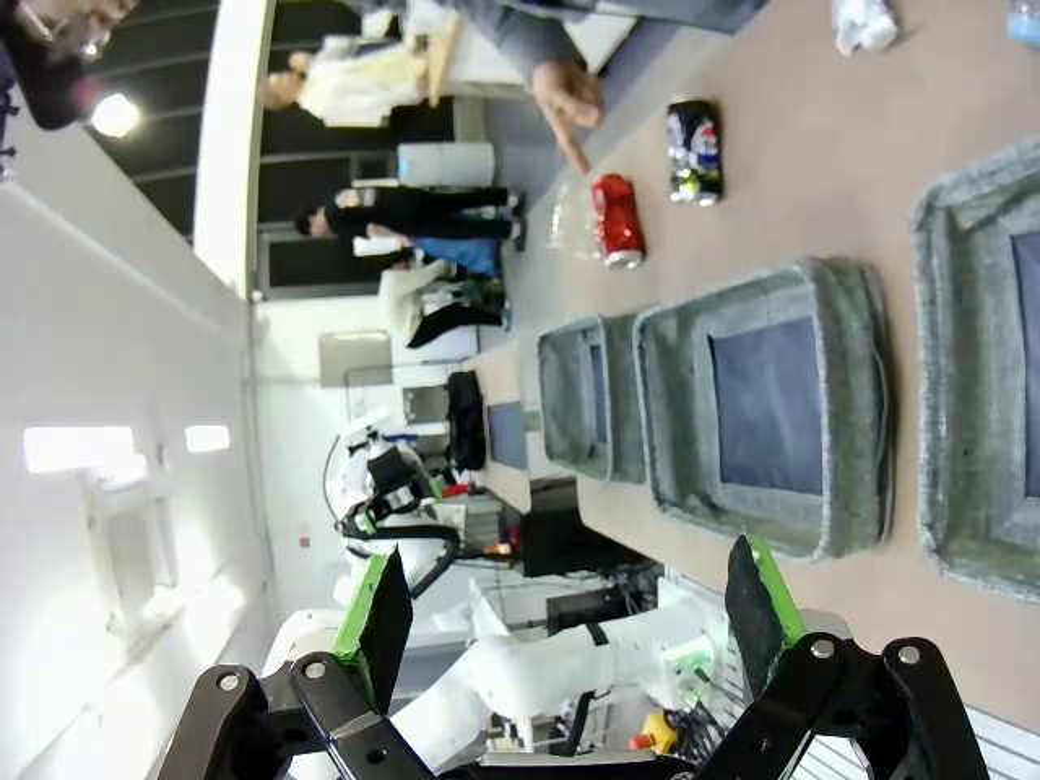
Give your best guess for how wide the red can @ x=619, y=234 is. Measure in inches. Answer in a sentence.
For the red can @ x=619, y=234, the width is 2.2 inches.

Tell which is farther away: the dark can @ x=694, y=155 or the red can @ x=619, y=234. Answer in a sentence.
Seen from the camera, of the dark can @ x=694, y=155 and the red can @ x=619, y=234 the further one is the red can.

